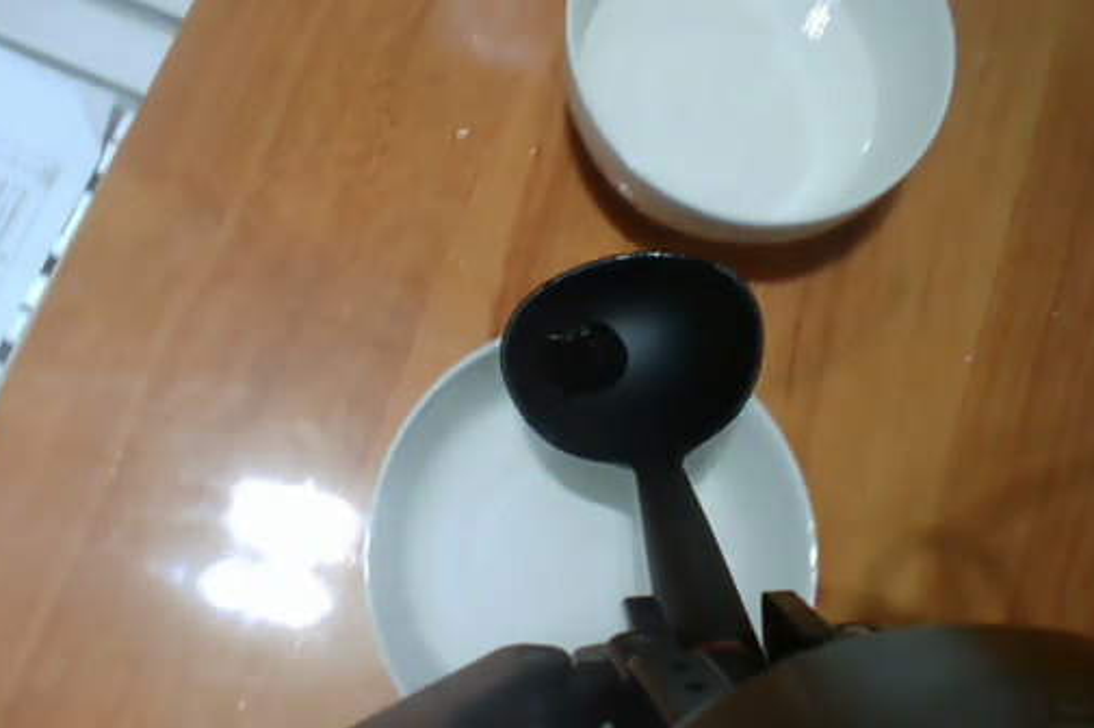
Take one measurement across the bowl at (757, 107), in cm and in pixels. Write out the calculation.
Actual span ~ 16.7 cm
Opposite edges: (575, 121), (941, 121)
Apparent span = 941 - 575 = 366 px
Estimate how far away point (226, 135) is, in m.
0.487
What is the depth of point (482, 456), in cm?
44.9
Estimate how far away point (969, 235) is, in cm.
52.8
